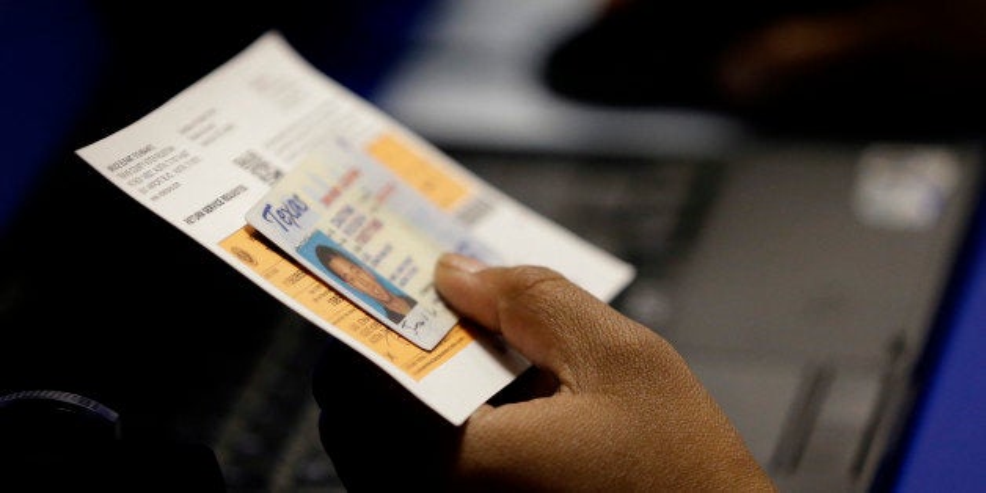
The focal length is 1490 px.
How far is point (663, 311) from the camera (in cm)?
42.9
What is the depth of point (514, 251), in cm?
40.0
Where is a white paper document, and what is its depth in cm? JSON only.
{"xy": [341, 215], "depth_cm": 36.5}
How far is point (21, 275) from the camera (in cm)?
36.7
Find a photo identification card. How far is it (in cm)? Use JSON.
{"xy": [366, 236], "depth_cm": 36.7}
